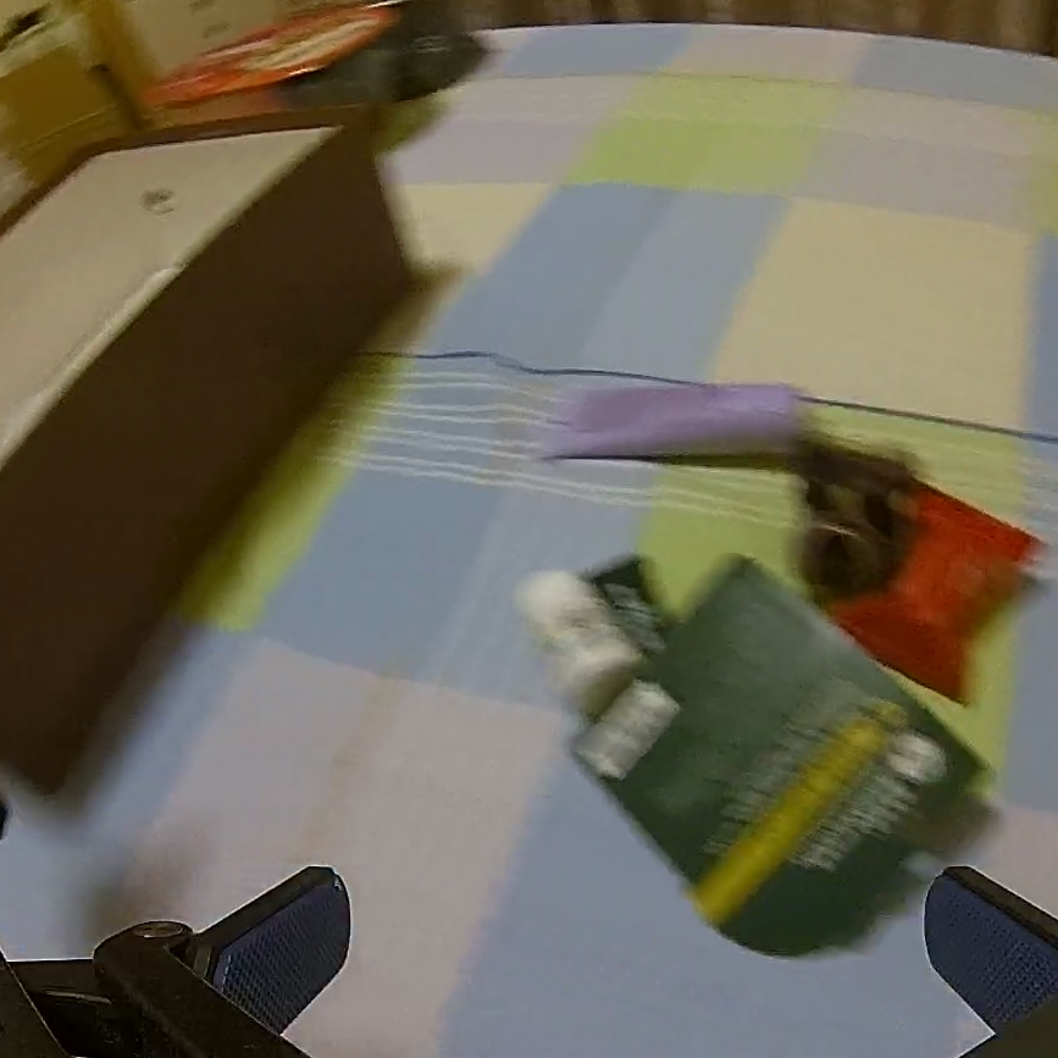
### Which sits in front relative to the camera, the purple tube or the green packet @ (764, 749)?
green packet

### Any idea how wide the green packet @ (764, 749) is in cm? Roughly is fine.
11

